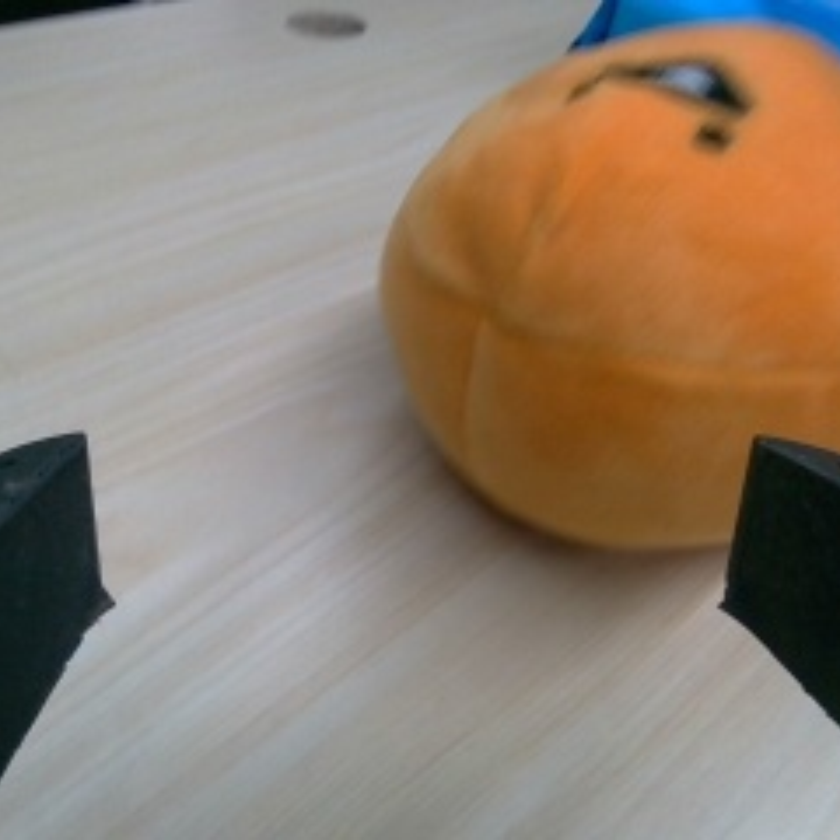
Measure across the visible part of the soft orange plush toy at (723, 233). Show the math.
Actual span ~ 10.8 cm
Edge pixels: (544, 525), (832, 57)
Span in the image = sqrt((832 - 544)**2 + (525 - 57)**2) = 550 px
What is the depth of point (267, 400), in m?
0.222
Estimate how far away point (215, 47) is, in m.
0.423
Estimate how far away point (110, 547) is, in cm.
18.2
